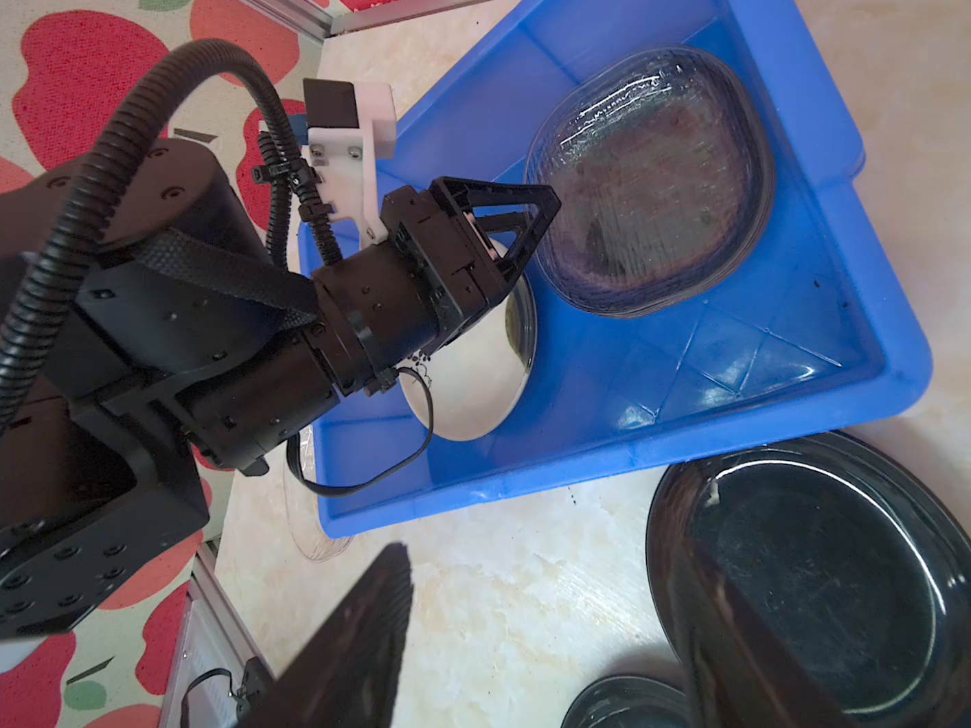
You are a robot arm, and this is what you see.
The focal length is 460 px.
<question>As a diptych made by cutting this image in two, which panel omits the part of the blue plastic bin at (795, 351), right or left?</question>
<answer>left</answer>
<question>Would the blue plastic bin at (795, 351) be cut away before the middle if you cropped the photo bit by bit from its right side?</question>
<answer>yes</answer>
